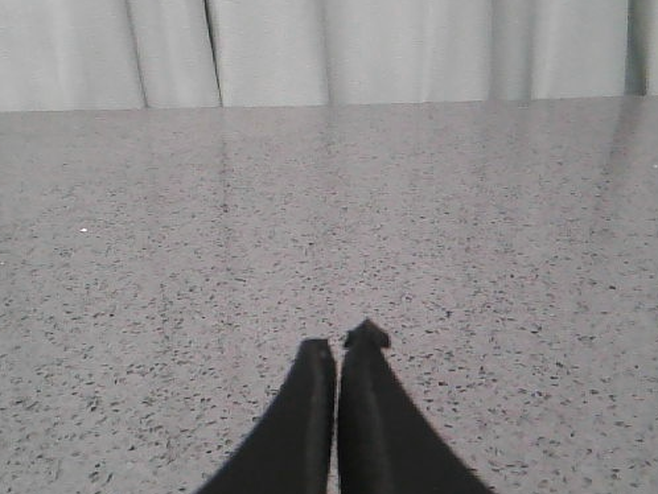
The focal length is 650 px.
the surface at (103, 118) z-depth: 60.1 cm
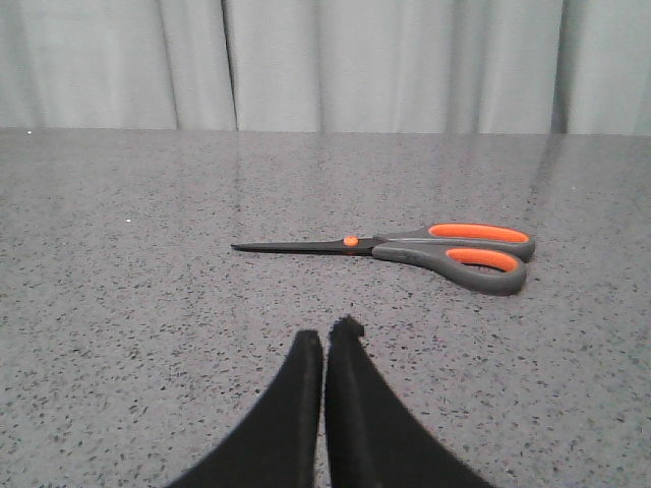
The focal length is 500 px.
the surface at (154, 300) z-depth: 28.6 cm
